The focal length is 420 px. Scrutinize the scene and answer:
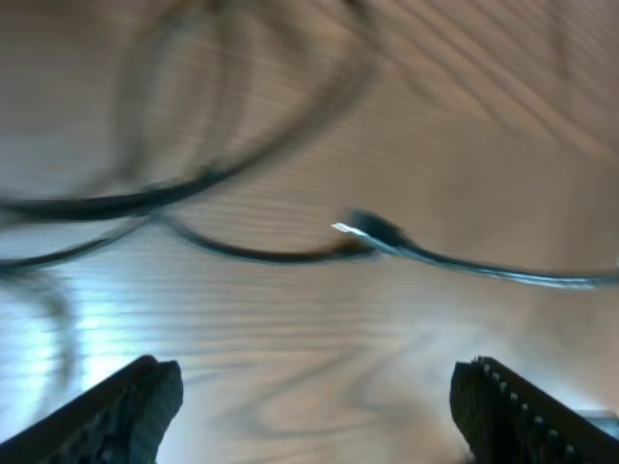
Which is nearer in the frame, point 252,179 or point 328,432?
point 252,179

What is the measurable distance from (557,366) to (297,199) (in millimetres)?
526

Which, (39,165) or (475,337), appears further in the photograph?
(475,337)

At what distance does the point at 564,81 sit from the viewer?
0.34 metres

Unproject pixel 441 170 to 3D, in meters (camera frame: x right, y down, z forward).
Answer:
(0.093, -0.043, 0.294)

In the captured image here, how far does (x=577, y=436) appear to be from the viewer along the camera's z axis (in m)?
0.06

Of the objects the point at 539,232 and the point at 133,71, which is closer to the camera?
the point at 133,71

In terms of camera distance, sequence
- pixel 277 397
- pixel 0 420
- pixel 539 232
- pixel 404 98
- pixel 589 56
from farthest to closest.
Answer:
pixel 539 232 > pixel 589 56 > pixel 277 397 > pixel 404 98 > pixel 0 420

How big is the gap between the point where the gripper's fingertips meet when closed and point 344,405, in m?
0.25

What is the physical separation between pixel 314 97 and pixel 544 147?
0.809ft

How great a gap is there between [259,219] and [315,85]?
0.248 feet

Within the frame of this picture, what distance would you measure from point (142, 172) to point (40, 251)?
0.171 ft

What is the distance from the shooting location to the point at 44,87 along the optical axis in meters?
0.15

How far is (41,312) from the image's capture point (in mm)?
181

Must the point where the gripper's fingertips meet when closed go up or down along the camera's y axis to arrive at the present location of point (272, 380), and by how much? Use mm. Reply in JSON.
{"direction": "down", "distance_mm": 63}

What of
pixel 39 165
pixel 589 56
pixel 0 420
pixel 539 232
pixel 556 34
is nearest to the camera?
pixel 39 165

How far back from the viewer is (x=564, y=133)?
370 mm

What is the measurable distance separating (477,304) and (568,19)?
9.68 inches

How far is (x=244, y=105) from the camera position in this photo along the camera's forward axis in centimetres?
19.9

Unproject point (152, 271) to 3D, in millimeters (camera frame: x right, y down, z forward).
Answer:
(-75, 19, 202)

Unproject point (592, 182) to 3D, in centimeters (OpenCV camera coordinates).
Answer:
(30.1, -5.3, 43.6)

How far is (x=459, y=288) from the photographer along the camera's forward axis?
35.9cm

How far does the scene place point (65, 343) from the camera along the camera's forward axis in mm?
190

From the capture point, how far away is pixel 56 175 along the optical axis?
16.6cm

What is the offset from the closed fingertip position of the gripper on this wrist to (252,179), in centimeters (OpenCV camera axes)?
(-3.0, -6.0, 11.9)

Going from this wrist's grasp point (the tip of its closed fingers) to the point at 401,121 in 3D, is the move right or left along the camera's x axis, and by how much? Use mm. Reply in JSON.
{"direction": "right", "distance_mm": 56}

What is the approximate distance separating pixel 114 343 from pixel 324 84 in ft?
0.55
